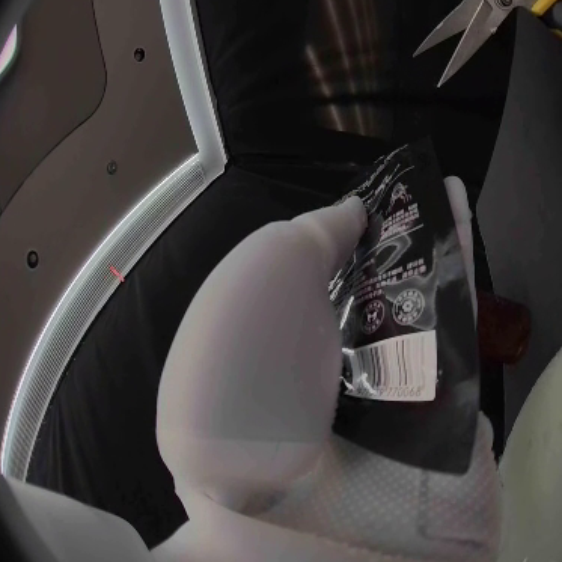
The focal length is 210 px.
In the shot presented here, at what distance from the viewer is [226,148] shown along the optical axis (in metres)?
1.42

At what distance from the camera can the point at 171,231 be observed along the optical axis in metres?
1.23

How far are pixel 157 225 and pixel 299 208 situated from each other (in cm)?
93.5

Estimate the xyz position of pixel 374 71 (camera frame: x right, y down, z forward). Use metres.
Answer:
(0.387, -0.745, 0.651)

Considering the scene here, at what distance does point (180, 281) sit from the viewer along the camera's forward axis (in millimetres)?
955

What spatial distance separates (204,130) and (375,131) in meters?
1.11

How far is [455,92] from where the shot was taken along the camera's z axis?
1.671 ft

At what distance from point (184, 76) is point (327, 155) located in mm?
984

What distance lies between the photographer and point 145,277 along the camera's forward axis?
1.05 metres

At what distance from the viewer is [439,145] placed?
2.258 ft

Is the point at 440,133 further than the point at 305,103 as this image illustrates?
No

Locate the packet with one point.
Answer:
(403, 294)

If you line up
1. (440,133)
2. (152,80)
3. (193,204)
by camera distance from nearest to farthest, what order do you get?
1. (440,133)
2. (152,80)
3. (193,204)

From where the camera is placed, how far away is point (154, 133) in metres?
1.00

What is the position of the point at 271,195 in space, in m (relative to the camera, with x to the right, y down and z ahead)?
(-0.058, -0.391, 1.130)

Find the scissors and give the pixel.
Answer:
(485, 12)

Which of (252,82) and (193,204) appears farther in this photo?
(193,204)

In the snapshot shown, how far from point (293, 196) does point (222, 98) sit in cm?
77.2

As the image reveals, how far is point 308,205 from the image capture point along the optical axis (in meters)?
0.99
